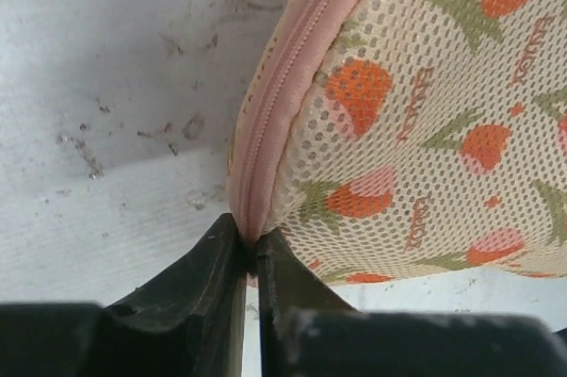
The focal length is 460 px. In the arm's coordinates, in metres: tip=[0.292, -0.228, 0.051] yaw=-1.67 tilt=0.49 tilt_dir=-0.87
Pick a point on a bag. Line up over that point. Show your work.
Bag: at (480, 124)
Where the gripper would land: (217, 164)
Gap right in the picture ~ 0.078 m
Gap up in the picture ~ 0.027 m
Picture right, in the arm's axes = (cos(yaw), sin(yaw)) = (cos(-1.67), sin(-1.67)) = (-0.099, -0.995)
Picture up, in the arm's axes = (-sin(yaw), cos(yaw)) = (0.995, -0.099)
Move = gap right * picture right + gap up * picture up = 0.078 * (-0.099, -0.995) + 0.027 * (0.995, -0.099) = (0.019, -0.080) m
Goal = tip + move = (0.292, -0.228) + (0.019, -0.080) = (0.311, -0.308) m
Distance to move = sqrt(0.019**2 + (-0.080)**2) = 0.082 m
Lined up already (within 0.02 m)? 0.082 >= 0.02, so no
